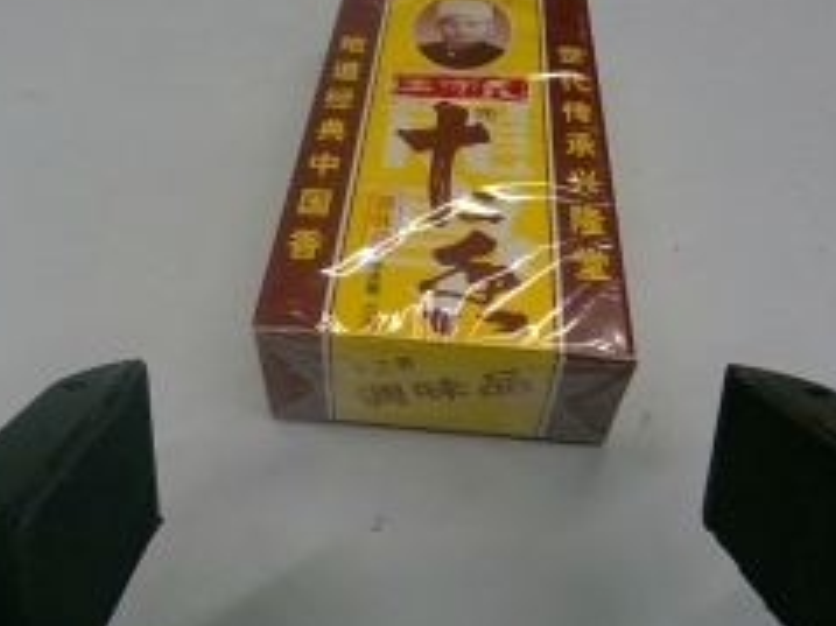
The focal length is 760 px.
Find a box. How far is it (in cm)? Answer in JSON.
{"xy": [442, 316], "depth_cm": 11.9}
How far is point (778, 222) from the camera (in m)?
0.165
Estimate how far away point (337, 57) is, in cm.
16.4
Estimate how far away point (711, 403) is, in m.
0.137
